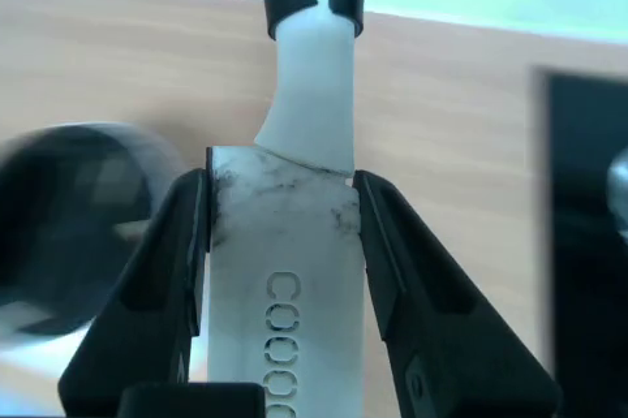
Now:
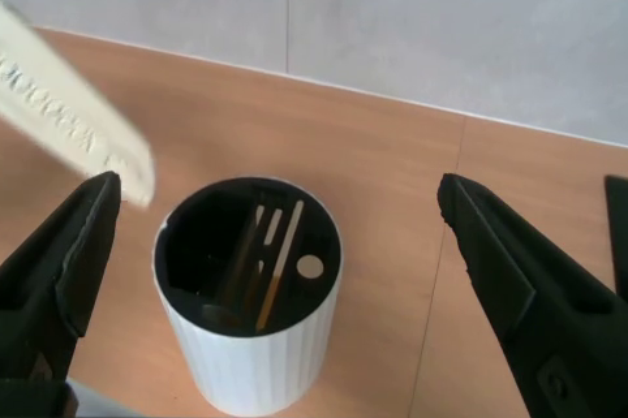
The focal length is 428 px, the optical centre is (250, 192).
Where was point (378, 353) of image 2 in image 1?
hidden
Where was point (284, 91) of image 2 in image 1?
[202, 15]
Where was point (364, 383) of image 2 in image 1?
hidden
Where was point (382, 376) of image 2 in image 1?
hidden
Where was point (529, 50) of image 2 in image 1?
out of view
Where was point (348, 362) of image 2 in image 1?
hidden
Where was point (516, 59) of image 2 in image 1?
out of view
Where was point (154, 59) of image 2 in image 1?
out of view
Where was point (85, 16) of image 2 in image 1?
out of view
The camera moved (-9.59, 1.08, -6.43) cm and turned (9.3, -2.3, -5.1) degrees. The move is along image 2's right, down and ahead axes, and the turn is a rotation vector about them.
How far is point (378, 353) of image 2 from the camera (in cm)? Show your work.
Match in image 1: hidden, so can't triangulate
Depth ≈ 48.2 cm
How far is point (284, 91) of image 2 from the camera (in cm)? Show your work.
Match in image 1: (202, 15)
Lens distortion: small
Corrected for the turn = (202, 15) rotated by (-9.3, 2.3, 5.1) degrees = (233, 90)
Parallax in x = 233 - 284 = -51 px
Pixels from centre = 233 - 250 = -17 px
Depth = (focal length · move right - pixels from centre · move ahead) / parallax = (428 · (-9.59) - (-17) · (-6.43)) / (-51) = (-4104.52 - 109.31) / (-51) = -4213.83 / (-51) = 82.6 cm
